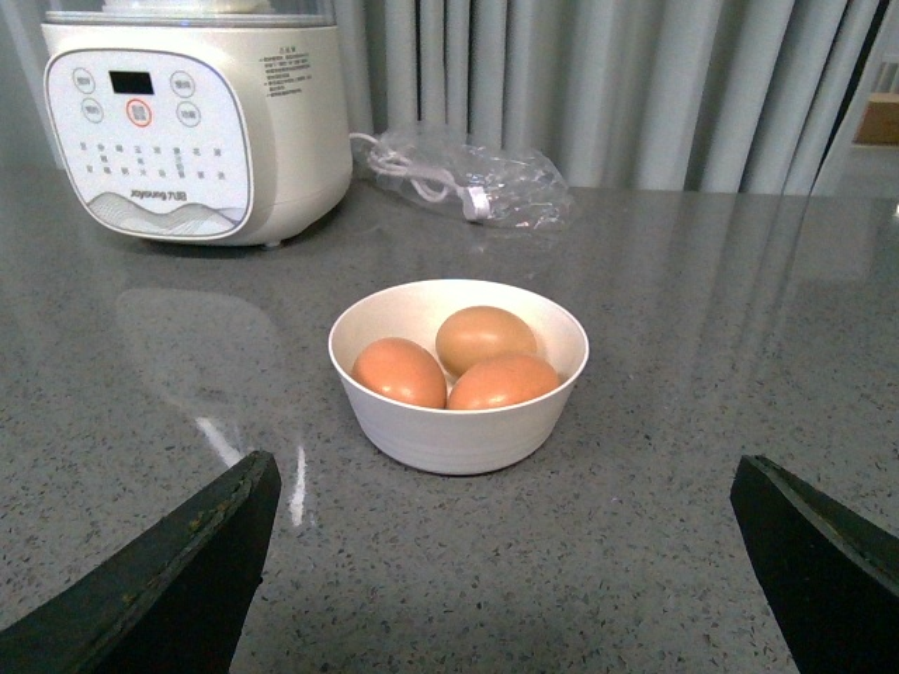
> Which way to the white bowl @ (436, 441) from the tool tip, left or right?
left
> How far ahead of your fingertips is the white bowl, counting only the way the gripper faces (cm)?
9.8 centimeters
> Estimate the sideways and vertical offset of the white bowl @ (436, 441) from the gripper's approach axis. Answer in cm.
left: 1.4 centimeters; down: 7.6 centimeters
